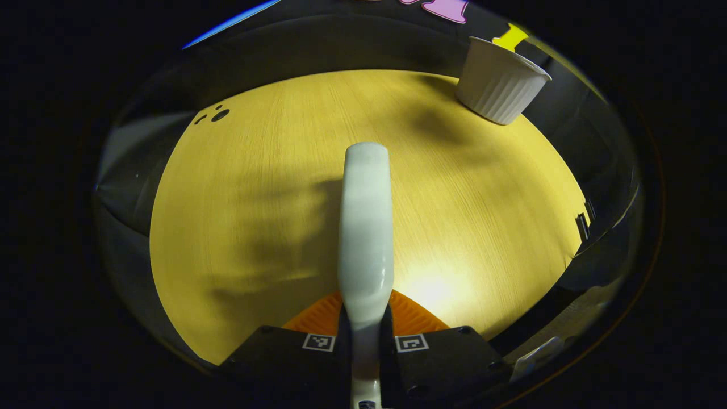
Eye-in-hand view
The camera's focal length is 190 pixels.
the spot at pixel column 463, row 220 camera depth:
20.8 centimeters
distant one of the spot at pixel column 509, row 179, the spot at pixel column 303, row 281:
The spot at pixel column 509, row 179
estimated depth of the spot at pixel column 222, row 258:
16.9 centimeters
